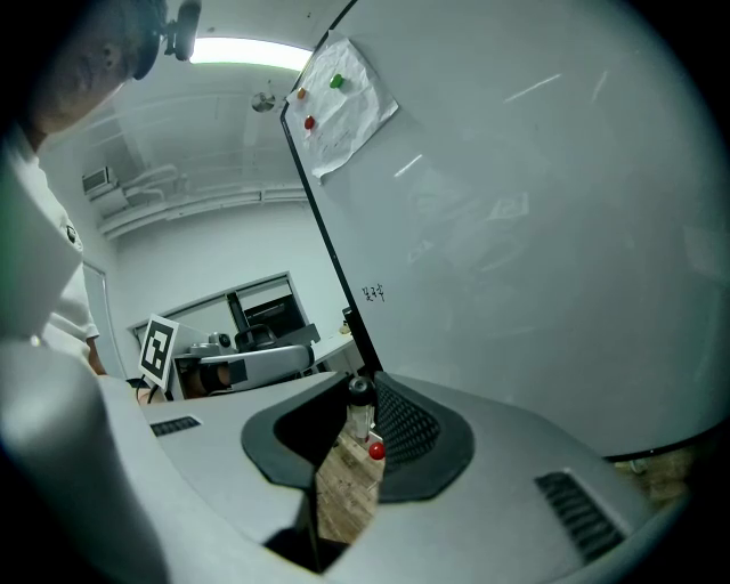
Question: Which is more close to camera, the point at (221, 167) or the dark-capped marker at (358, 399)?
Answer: the dark-capped marker at (358, 399)

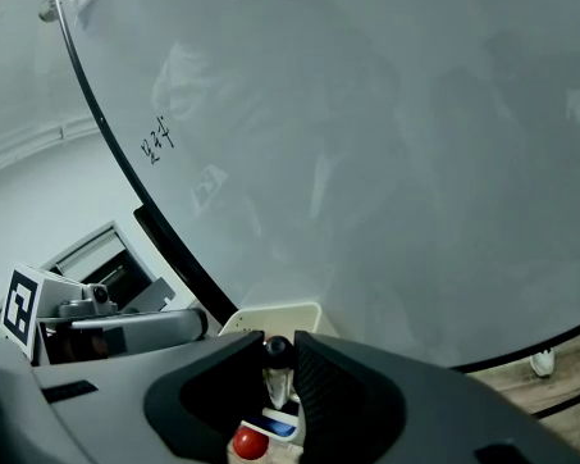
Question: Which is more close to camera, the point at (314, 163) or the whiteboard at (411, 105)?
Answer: the whiteboard at (411, 105)

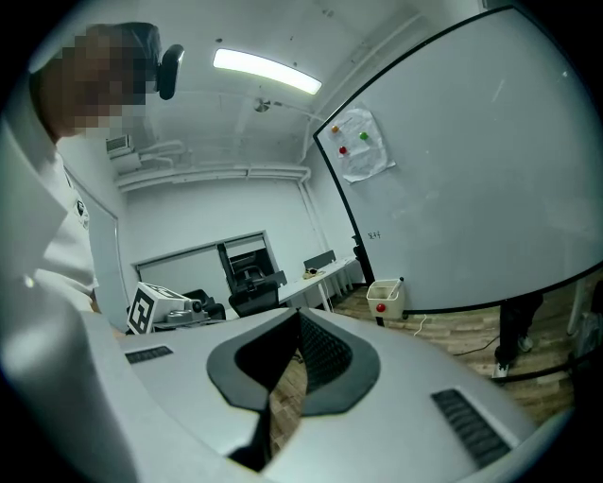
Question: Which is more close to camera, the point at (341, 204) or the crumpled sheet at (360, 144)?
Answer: the crumpled sheet at (360, 144)

